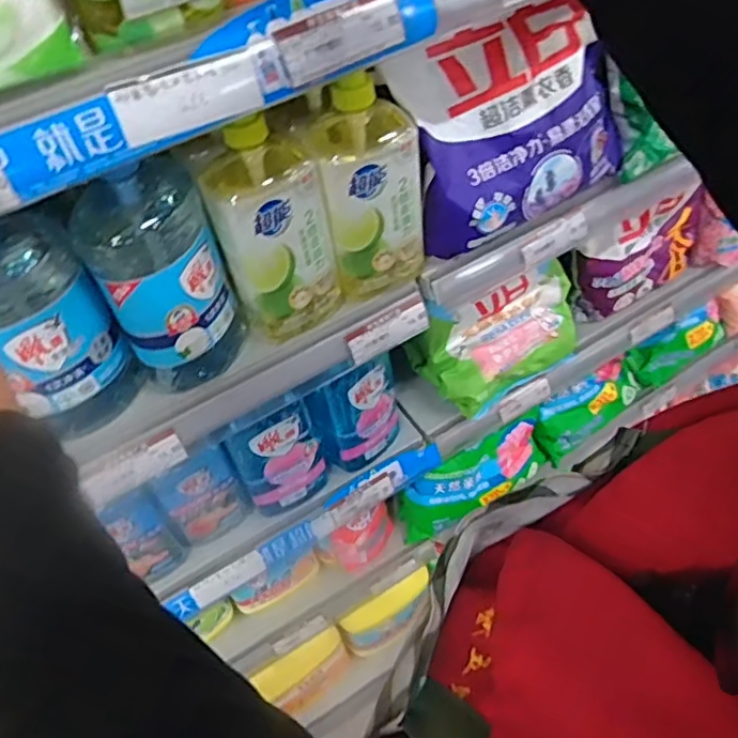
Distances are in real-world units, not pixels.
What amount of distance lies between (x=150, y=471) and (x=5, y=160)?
310 mm

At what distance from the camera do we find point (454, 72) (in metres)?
0.632

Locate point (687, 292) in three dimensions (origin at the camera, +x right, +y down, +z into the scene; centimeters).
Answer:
(49.6, -11.9, 103.9)

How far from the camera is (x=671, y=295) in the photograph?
3.392ft

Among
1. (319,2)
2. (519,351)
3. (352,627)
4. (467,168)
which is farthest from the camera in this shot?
(352,627)

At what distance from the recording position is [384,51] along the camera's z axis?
0.476 meters

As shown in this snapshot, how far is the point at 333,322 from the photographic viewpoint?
2.196 ft

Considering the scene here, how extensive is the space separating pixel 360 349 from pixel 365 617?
68.1cm

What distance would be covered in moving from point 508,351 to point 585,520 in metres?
0.598

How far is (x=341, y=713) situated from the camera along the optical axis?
1.265 m

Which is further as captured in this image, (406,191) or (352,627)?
(352,627)

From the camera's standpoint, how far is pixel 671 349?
124.8 centimetres

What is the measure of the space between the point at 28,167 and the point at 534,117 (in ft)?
1.500

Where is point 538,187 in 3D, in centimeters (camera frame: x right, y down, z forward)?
(17.0, -18.1, 66.7)

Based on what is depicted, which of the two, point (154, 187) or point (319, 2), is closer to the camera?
point (319, 2)

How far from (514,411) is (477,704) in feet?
2.454

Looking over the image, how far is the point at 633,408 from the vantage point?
1244 millimetres

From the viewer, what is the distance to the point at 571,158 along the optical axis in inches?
26.49

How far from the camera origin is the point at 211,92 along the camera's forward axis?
43.1 centimetres

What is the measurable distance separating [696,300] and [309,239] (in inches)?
29.18

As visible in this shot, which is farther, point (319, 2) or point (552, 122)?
point (552, 122)

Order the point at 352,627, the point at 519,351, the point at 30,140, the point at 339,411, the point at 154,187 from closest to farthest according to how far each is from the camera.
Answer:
the point at 30,140 < the point at 154,187 < the point at 339,411 < the point at 519,351 < the point at 352,627

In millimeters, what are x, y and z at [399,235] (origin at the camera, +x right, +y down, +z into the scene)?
(29, -126, 631)
